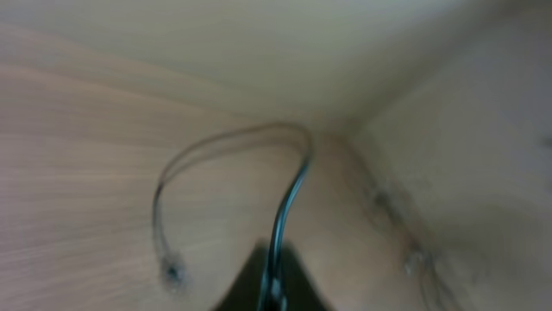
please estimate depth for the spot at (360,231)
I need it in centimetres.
That's 58.2 centimetres.

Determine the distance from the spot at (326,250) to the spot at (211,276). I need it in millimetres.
Estimated: 227 millimetres.

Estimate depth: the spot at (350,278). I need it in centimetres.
Maybe 46.1 centimetres.

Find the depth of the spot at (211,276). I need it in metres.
Maybe 0.299 metres.

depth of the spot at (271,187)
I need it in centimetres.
Roughly 46.1 centimetres from the viewpoint.

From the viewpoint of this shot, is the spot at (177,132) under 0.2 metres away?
no

